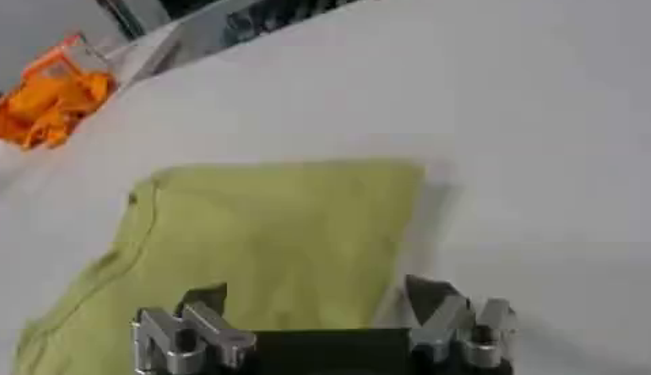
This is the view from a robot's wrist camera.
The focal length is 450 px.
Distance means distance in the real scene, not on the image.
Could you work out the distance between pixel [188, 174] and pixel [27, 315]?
19.2 cm
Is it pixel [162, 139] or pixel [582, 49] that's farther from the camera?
pixel [162, 139]
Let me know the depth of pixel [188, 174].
40.6 cm
